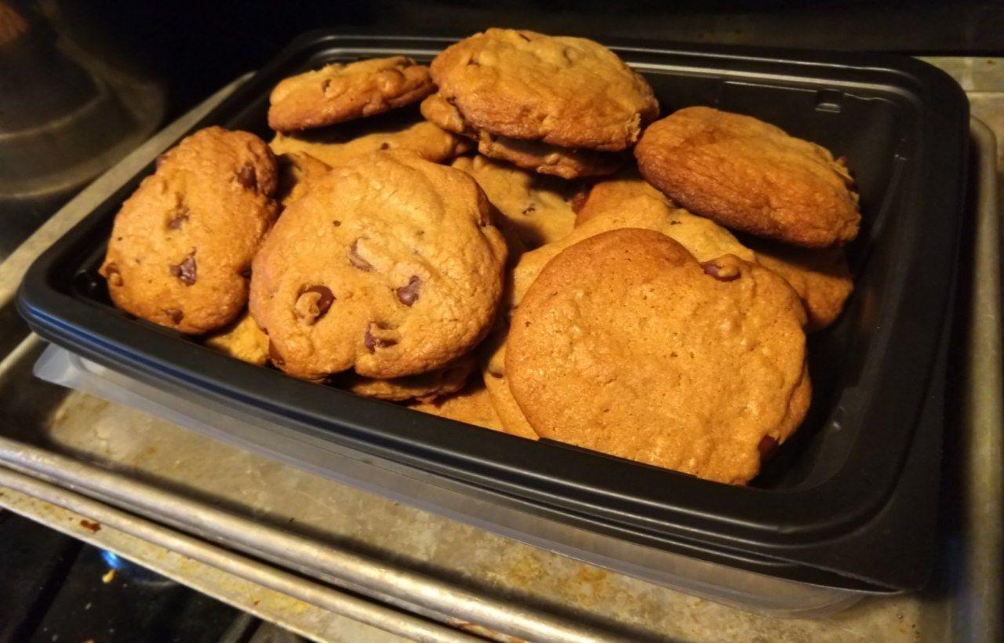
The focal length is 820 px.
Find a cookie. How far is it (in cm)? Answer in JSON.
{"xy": [660, 355], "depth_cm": 22.6}
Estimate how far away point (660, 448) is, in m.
0.220
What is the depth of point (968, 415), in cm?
23.6
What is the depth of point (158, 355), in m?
0.233
